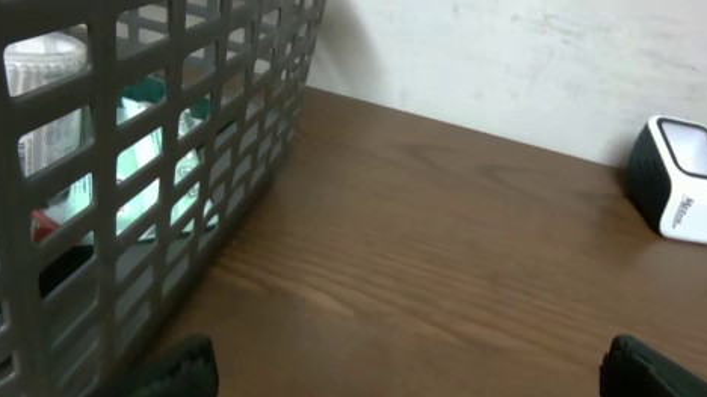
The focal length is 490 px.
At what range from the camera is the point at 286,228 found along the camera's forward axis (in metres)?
0.387

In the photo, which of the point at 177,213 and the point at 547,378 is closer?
the point at 177,213

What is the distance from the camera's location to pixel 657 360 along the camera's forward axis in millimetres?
77

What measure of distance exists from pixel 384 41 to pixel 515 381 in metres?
0.418

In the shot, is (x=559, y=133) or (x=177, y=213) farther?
(x=559, y=133)

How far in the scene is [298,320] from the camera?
313mm

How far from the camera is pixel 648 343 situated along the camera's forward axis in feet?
1.128

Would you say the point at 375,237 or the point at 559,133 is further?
the point at 559,133

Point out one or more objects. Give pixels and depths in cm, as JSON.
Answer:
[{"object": "scanner", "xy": [689, 180], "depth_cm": 44.5}, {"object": "basket", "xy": [221, 67], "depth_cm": 22.6}, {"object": "pale wall", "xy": [553, 6], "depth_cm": 51.5}]

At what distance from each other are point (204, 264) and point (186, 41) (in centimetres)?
18.7

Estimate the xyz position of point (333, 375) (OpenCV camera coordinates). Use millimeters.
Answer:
(-11, 100, 284)

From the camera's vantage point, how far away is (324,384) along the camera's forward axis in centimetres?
27.9

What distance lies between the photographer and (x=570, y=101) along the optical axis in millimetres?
566

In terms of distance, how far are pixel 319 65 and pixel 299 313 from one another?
0.382m

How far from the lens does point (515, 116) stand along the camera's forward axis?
592 millimetres

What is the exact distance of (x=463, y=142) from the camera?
0.572 metres

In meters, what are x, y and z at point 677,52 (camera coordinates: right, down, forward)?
(0.362, -0.164, 0.507)

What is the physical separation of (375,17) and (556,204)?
11.66 inches
